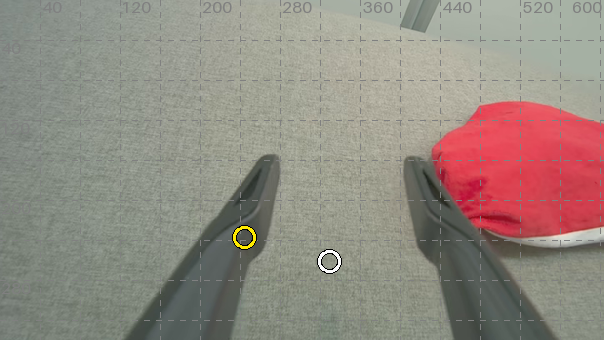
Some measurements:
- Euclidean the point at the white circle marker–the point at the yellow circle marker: 10.2 centimeters.
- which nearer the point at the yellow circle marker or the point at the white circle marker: The point at the yellow circle marker.
